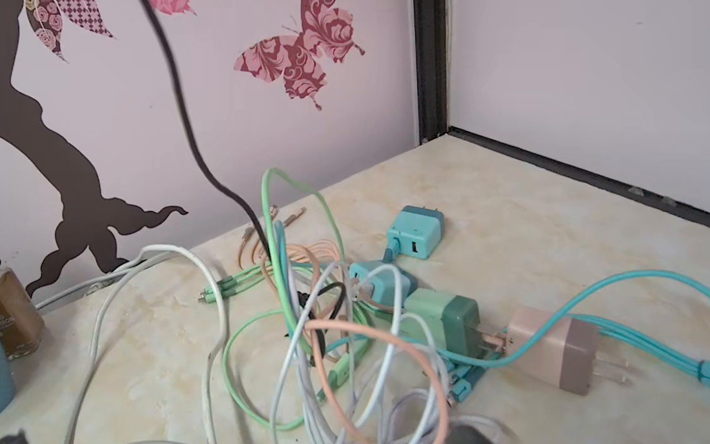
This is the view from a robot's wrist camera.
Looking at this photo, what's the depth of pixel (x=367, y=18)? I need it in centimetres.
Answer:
60.3 cm
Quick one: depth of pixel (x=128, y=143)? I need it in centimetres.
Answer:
48.0 cm
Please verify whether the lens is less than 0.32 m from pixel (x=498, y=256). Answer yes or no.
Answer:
no
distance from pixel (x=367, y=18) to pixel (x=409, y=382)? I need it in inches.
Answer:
17.9 in
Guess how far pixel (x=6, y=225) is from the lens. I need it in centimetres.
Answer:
43.0 cm
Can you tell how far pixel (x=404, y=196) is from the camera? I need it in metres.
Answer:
0.549 m
